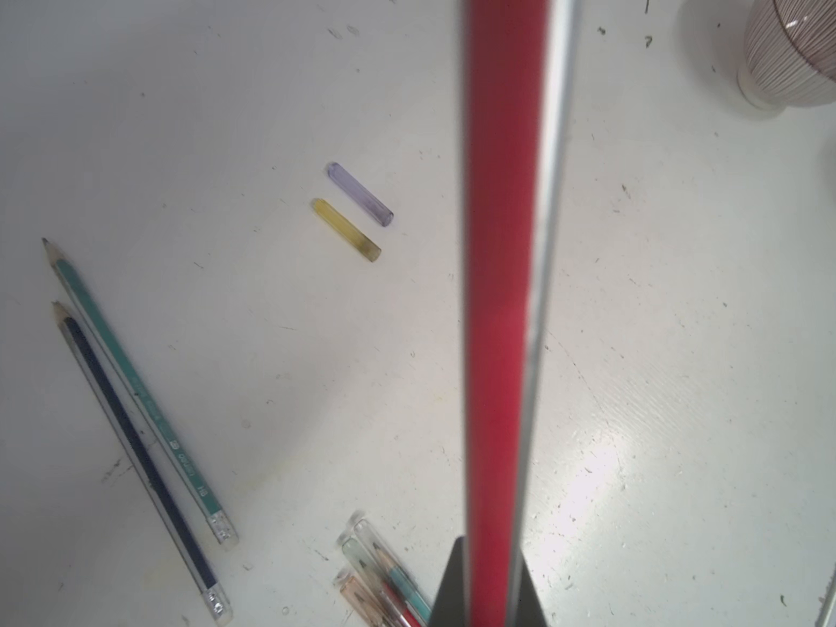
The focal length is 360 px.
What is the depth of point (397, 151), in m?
0.249
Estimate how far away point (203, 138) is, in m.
0.225
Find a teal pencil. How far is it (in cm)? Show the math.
Pixel: (65, 272)
Edges: (45, 238), (233, 545)
Size in pixels = sqrt((233 - 45)**2 + (545 - 238)**2) = 360 px
Real size ~ 18.9 cm
Distance = focal length * real size / size in pixels = 360 * 18.9 / 360 = 18.9 cm
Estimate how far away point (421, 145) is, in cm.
25.3
